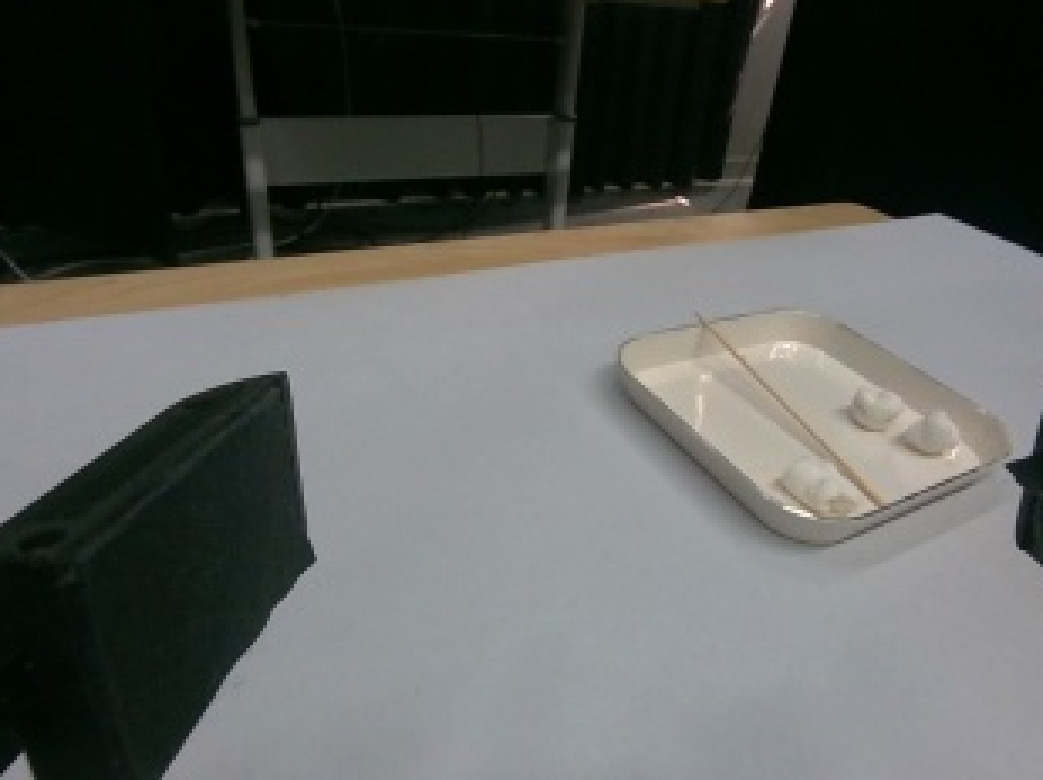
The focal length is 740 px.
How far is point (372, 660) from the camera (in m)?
0.22
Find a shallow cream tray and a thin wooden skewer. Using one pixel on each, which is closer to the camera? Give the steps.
Shallow cream tray: pixel (686, 383), depth: about 37.9 cm
Thin wooden skewer: pixel (845, 467), depth: about 33.1 cm
Depths: 33.1 < 37.9
Closer to the camera: thin wooden skewer
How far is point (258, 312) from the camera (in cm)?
39.3
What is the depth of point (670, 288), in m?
0.48
